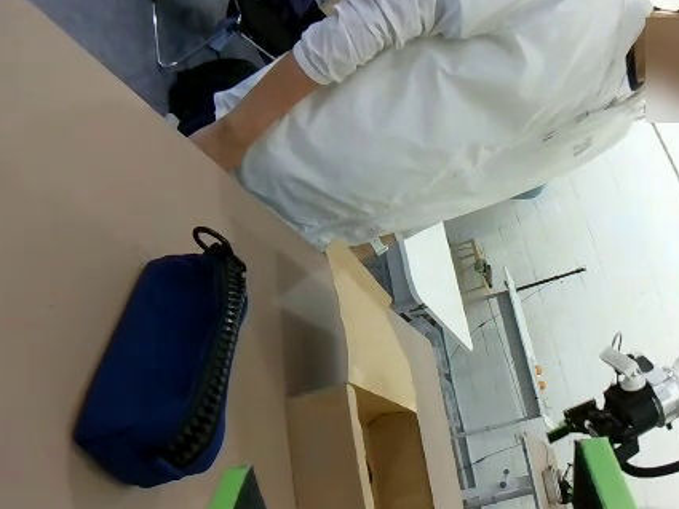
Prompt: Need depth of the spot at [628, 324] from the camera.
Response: roughly 405.8 cm

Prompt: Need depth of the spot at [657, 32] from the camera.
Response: roughly 66.2 cm

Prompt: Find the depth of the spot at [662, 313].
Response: roughly 396.3 cm

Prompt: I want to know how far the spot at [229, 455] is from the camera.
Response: roughly 53.9 cm

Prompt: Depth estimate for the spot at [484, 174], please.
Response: roughly 83.6 cm

